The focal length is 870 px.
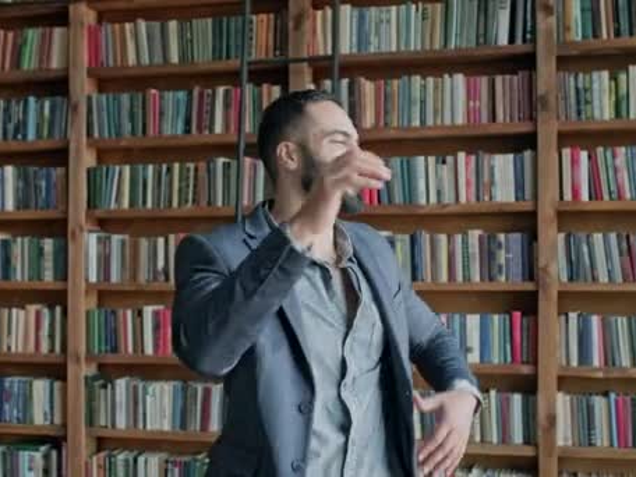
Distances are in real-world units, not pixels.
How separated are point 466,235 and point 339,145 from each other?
188cm

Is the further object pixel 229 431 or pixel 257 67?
pixel 257 67

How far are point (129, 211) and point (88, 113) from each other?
16.7 inches

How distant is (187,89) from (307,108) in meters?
2.28

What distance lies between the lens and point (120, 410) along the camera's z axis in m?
3.35

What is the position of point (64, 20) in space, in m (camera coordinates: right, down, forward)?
(-1.04, -0.89, 3.57)

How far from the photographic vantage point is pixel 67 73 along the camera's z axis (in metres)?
3.42

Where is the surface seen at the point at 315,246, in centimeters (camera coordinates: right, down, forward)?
(0, 1, 118)

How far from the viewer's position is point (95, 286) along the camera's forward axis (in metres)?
3.39

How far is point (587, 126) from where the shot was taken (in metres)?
2.95

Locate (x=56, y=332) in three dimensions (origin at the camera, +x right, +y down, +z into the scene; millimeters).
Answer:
(-1033, 372, 3444)

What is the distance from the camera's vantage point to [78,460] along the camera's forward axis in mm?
3379

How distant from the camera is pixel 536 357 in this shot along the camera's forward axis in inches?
118

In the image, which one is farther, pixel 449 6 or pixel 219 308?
pixel 449 6

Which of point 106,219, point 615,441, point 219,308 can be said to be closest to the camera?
point 219,308

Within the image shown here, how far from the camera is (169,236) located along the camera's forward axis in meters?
3.33

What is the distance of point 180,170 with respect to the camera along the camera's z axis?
3.29 metres

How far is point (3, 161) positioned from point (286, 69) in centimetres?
131

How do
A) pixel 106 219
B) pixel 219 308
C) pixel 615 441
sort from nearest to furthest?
pixel 219 308
pixel 615 441
pixel 106 219

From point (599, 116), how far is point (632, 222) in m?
0.42

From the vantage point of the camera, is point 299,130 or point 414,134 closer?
point 299,130

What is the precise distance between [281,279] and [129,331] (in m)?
2.41

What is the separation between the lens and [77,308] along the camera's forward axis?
3.38m
